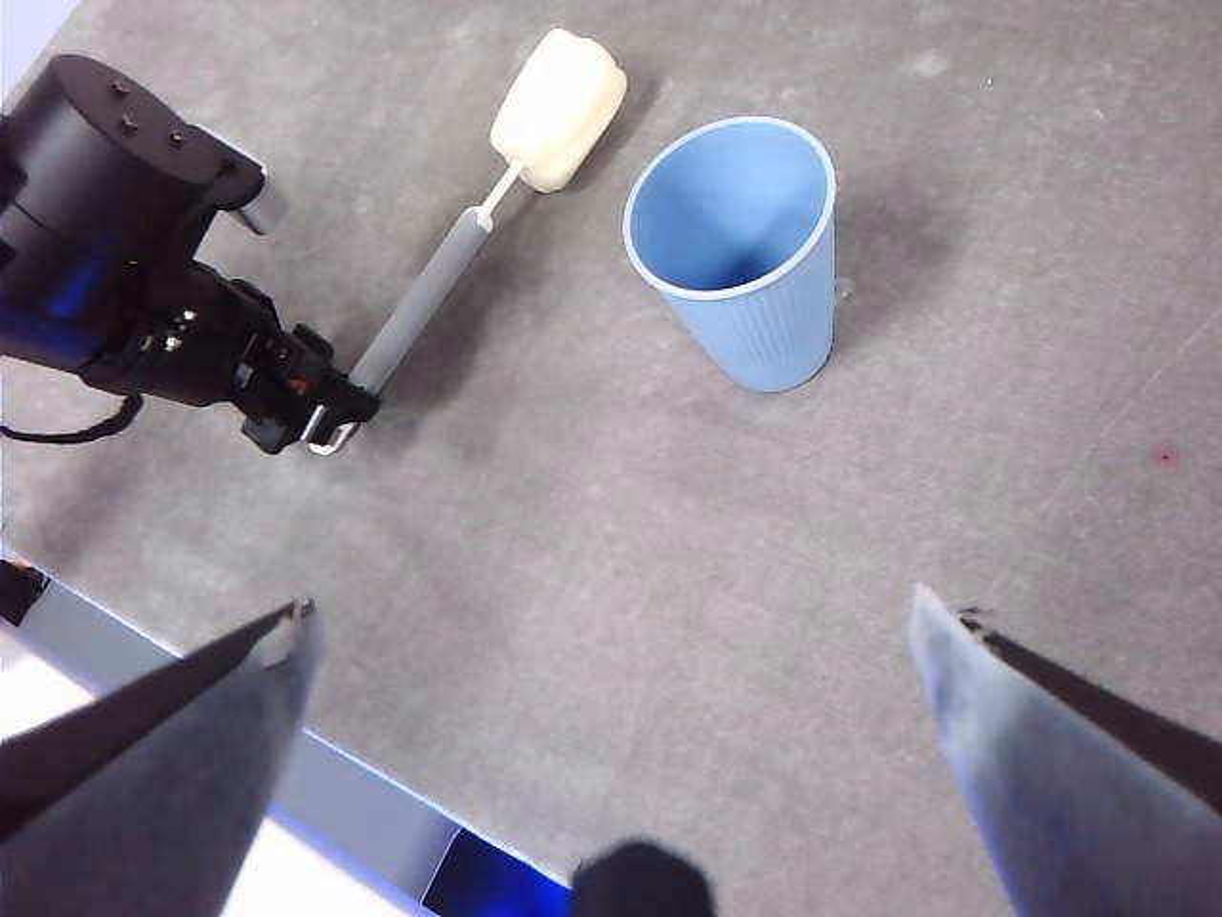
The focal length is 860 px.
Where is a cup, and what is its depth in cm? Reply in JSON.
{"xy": [728, 214], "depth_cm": 38.1}
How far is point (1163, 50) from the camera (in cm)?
41.4
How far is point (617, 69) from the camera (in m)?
0.50
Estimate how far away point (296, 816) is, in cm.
43.0
